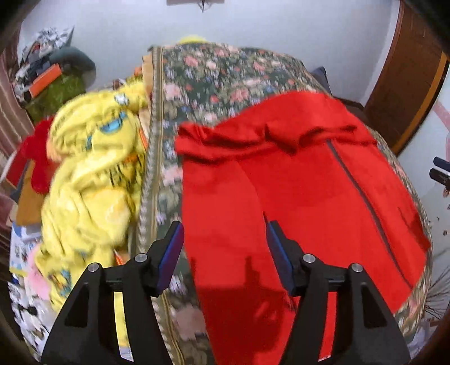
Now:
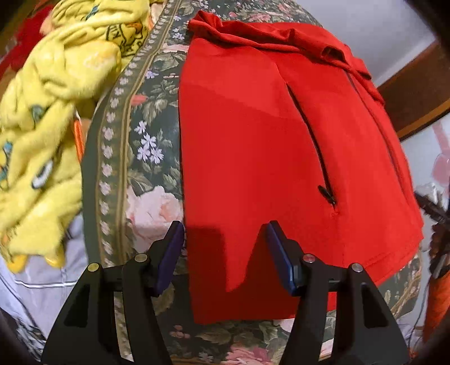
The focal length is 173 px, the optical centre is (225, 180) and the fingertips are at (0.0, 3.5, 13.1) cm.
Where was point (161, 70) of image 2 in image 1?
[167, 213]
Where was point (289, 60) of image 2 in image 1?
[267, 164]
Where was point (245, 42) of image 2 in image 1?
[226, 155]
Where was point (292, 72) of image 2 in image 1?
[271, 183]
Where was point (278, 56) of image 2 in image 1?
[257, 162]
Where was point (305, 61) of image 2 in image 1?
[283, 157]
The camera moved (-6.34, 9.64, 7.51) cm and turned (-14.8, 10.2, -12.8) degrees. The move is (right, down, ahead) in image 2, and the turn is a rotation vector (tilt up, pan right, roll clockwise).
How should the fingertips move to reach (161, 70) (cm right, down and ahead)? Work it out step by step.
Same point in image 1: (167, 213)
Lens distortion: too large to triangulate
Depth by eye ≈ 17.7 cm
Right of the camera ≈ -8.2 cm
Down from the camera ≈ -14.1 cm
Offset = (right, down, depth) − fingertips = (-8.2, -14.1, 17.7) − (0.0, 3.5, 13.1) = (-8.2, -17.6, 4.6) cm
Between the fingers? no
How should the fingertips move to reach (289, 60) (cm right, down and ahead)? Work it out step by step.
Same point in image 1: (267, 164)
Lens distortion: too large to triangulate
Depth by eye ≈ 19.6 cm
Right of the camera ≈ 9.4 cm
Down from the camera ≈ -17.7 cm
Offset = (right, down, depth) − fingertips = (9.4, -17.7, 19.6) − (0.0, 3.5, 13.1) = (9.4, -21.2, 6.5) cm
Between the fingers? no
